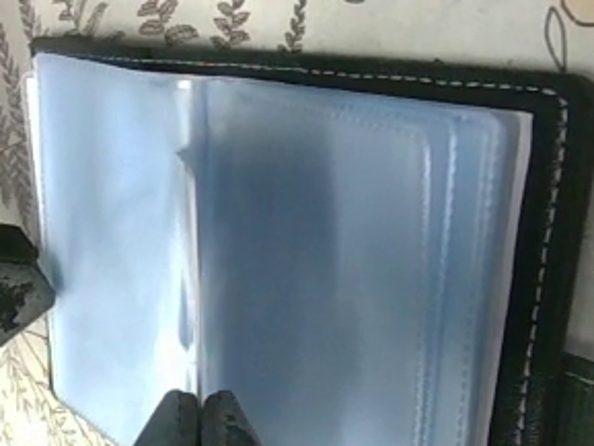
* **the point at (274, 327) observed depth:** 17.6 cm
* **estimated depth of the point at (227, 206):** 18.1 cm
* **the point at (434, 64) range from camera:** 15.0 cm
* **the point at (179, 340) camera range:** 19.7 cm
